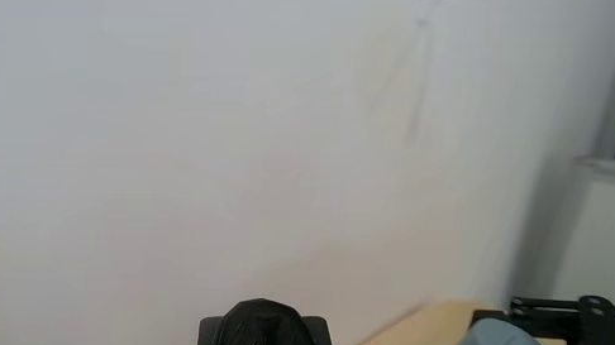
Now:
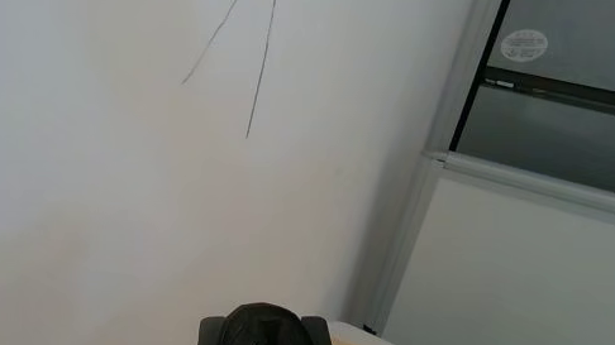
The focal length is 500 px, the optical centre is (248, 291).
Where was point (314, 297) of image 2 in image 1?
[468, 289]
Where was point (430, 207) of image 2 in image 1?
[585, 208]
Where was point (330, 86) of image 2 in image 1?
[470, 109]
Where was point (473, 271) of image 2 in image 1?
out of view
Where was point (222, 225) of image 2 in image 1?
[386, 208]
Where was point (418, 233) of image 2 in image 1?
[573, 232]
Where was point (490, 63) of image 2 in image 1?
out of view
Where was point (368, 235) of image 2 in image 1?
[525, 239]
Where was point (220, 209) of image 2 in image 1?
[386, 197]
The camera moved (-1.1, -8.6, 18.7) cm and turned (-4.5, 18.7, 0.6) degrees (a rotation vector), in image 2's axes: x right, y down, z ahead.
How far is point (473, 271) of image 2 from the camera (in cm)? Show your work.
Same point in image 1: out of view, so can't triangulate
Depth by eye ~ 78.0 cm
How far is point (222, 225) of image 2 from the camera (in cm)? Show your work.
Same point in image 1: (386, 208)
Lens distortion: small
With the camera's turn undone = (386, 208) rotated by (4.5, -18.7, -0.6) degrees = (219, 170)
Shift in y = 170 - 225 = -55 px
Pixels from centre = 170 - 291 = -121 px
Depth = (focal length * move down - pixels from centre * move ahead) / shift = (500 * (-8.6) - (-121) * 18.7) / (-55) = (-4300 - (-2262.7)) / (-55) = -2037.3 / (-55) = 37.0 cm
